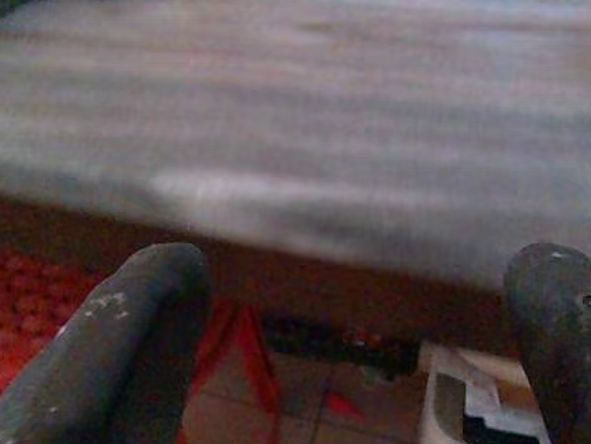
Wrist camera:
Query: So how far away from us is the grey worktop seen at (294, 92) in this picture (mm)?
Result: roughly 179 mm
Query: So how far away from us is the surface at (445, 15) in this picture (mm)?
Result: roughly 228 mm
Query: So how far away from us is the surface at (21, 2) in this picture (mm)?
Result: roughly 235 mm
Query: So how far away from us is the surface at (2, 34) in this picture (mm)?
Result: roughly 213 mm
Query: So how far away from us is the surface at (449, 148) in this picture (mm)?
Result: roughly 152 mm
